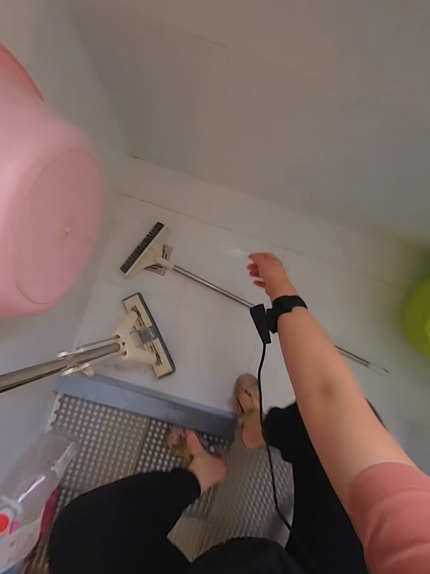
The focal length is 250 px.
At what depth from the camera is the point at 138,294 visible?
84.4 centimetres

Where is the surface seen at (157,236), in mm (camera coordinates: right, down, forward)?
(-193, -168, 844)

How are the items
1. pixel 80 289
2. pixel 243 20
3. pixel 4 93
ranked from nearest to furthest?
pixel 4 93 → pixel 243 20 → pixel 80 289

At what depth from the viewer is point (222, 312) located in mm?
915

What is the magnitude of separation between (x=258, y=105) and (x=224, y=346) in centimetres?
78.0

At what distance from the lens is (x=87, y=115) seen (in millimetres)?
710

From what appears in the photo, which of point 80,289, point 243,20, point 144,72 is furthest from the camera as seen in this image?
point 80,289

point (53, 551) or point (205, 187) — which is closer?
point (53, 551)

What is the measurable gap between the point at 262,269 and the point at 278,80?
0.576 metres

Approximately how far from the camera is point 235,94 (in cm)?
72.9

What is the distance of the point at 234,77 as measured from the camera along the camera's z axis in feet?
2.322

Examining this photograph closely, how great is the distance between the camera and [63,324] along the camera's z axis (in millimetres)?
797

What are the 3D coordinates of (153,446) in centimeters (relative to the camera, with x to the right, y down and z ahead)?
(-21.0, 54.5, 86.0)

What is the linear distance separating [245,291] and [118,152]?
0.646m

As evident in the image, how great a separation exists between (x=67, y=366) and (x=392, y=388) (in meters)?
1.045

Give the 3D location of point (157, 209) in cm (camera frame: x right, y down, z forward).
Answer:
(-20.4, -27.3, 88.7)

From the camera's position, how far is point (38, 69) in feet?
1.246

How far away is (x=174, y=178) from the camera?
2.792 feet

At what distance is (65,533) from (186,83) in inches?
43.32

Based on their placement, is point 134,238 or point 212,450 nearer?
point 212,450

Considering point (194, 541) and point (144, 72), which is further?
point (194, 541)

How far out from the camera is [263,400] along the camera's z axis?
0.850m

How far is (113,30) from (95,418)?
113.8cm
